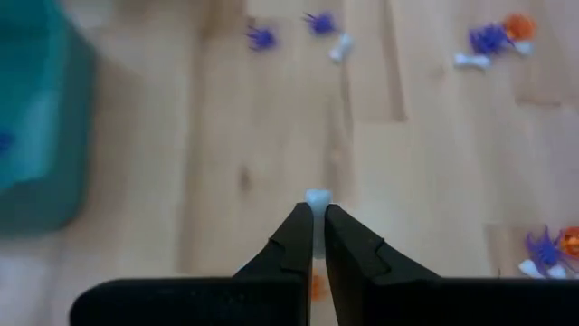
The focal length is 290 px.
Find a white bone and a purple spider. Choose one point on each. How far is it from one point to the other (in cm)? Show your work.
White bone: at (479, 62), depth ~ 23.7 cm
Purple spider: at (262, 39), depth ~ 26.0 cm
Offset in the image plane ~ 18.2 cm
Depth offset = 26.0 - 23.7 = 2.3 cm
Total distance = sqrt(offset in the image plane**2 + depth offset**2) = sqrt(18.2**2 + 2.3**2) = 18.3 cm
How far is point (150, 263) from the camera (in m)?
0.210
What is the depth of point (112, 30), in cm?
27.2
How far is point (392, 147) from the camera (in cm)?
22.4
